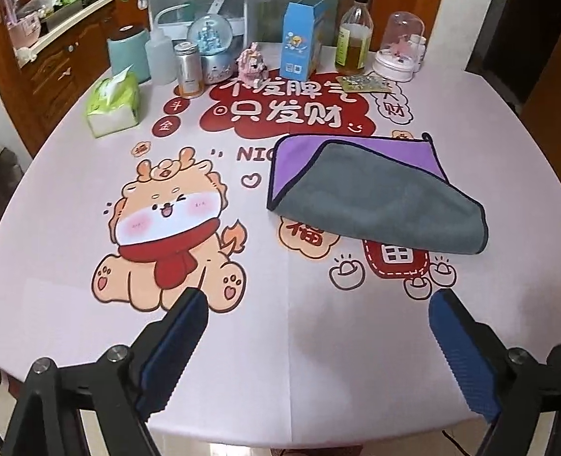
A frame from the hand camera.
Depth to the blue carton at (302,40), please.
A. 114.9 centimeters B. 52.2 centimeters
=> B.
depth check: the teal canister at (130,52) vs the pink printed table at (268,344), which is farther
A. the pink printed table B. the teal canister
=> B.
what's the real distance the towel at (381,202) to the snow globe at (214,42)
A. 23.8 centimeters B. 47.0 centimeters C. 93.1 centimeters D. 12.0 centimeters
=> B.
Which one is deeper in the image, the tissue pack at (113,106) or the spot at (126,60)?
A. the spot at (126,60) B. the tissue pack at (113,106)
=> A.
